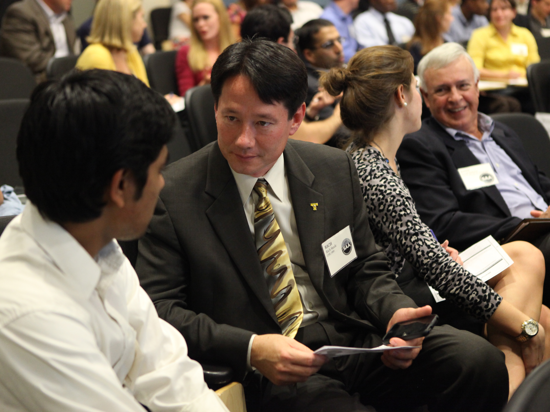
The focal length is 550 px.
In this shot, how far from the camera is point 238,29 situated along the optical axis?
516 cm

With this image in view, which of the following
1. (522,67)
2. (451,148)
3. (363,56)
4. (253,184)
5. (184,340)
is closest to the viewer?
(184,340)

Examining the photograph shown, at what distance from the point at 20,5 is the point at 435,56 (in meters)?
3.55

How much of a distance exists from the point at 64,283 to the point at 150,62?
11.9ft

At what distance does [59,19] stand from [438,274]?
449 cm

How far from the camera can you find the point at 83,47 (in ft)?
17.5

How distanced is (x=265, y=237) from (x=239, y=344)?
0.30 m

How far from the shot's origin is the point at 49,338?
77cm

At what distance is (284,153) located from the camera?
159 centimetres

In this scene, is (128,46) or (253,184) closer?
(253,184)

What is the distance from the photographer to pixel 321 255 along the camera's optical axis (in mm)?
1500

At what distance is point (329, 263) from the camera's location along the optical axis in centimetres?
150

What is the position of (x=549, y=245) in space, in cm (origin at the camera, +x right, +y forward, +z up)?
(103, 204, -15)

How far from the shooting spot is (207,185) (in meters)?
1.45

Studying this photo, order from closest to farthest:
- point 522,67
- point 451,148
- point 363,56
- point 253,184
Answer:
point 253,184 → point 363,56 → point 451,148 → point 522,67

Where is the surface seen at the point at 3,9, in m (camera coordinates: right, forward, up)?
(-2.74, 5.55, 1.98)

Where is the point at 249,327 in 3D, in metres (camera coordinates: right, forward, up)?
(-0.07, 1.44, -0.32)

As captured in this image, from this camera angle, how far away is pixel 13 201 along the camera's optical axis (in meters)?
2.03

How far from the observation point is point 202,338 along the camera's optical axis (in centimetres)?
132

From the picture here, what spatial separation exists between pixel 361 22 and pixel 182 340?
532 centimetres

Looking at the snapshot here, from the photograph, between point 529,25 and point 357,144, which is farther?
point 529,25

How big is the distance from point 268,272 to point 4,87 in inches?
114
